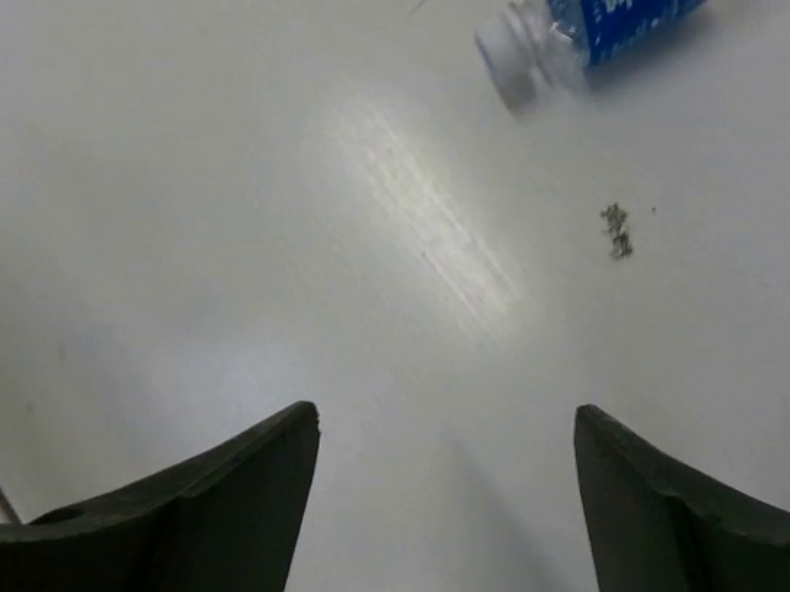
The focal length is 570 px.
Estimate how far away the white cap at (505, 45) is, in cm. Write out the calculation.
Actual span ≈ 2.5 cm
Edges: (484, 56), (528, 34)
Span in pixels = √((528 − 484)² + (56 − 34)²) = 49 px
Distance = focal length × actual span / span in pixels = 570 × 2.5 / 49 = 29.1 cm
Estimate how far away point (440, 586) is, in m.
0.308
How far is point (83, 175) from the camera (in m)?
0.347
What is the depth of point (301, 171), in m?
0.329
